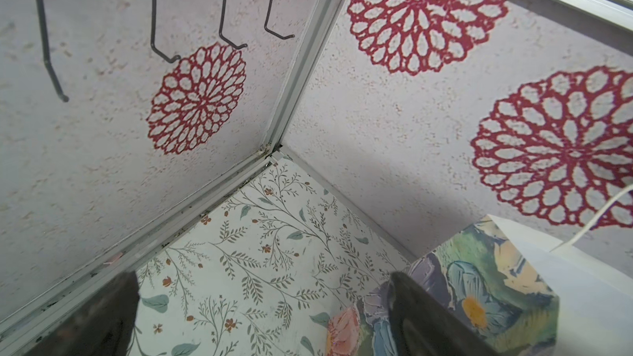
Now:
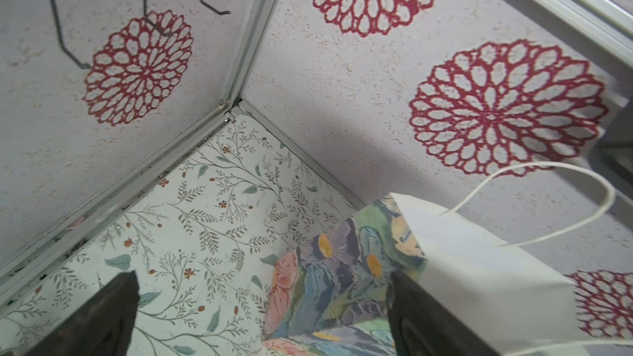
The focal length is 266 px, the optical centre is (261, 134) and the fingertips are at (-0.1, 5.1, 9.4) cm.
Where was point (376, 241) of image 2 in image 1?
[475, 278]
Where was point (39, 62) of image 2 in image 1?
[120, 75]
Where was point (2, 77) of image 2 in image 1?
[89, 84]
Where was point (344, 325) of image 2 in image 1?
out of view
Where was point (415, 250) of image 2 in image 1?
[536, 285]
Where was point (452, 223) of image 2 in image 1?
[570, 264]
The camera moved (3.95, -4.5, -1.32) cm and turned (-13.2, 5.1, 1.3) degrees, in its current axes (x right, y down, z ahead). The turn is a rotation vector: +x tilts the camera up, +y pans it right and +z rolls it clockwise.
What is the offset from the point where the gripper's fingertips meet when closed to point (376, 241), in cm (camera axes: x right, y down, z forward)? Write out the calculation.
Match in image 1: (475, 278)
Lens distortion: small
Without the rotation = (475, 278) rotated by (13.2, -5.1, -1.3) degrees = (425, 197)
Parallax in x = 425 - 376 = 49 px
Pixels from centre = 425 - 261 = 164 px
Depth = (focal length * move right - pixels from centre * move ahead) / parallax = (266 * 3.95 - 164 * (-1.32)) / 49 = (1050.7 - (-216.48)) / 49 = 1267.18 / 49 = 25.9 cm
Right of the camera ~ 11.3 cm
Down from the camera ~ 9.8 cm
Offset = (right, down, depth) - fingertips = (11.3, 9.8, 25.9) - (-0.1, 5.1, 9.4) = (11.4, 4.7, 16.5) cm
Would the fingertips close on that exact spot? no
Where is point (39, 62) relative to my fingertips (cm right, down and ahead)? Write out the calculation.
Match in image 1: (120, 75)
Lens distortion: small
Without the rotation = (120, 75) rotated by (13.2, -5.1, -1.3) degrees = (72, 4)
Parallax in y = 4 - 62 = -58 px
Pixels from centre = 4 - 134 = -130 px
Depth = (focal length * move down - pixels from centre * move ahead) / parallax = (266 * (-4.5) - (-130) * (-1.32)) / (-58) = (-1197 - 171.6) / (-58) = -1368.6 / (-58) = 23.6 cm
Right of the camera ~ -19.7 cm
Down from the camera ~ -6.0 cm
Offset = (right, down, depth) - fingertips = (-19.7, -6.0, 23.6) - (-0.1, 5.1, 9.4) = (-19.6, -11.1, 14.2) cm
Would the fingertips close on that exact spot? no
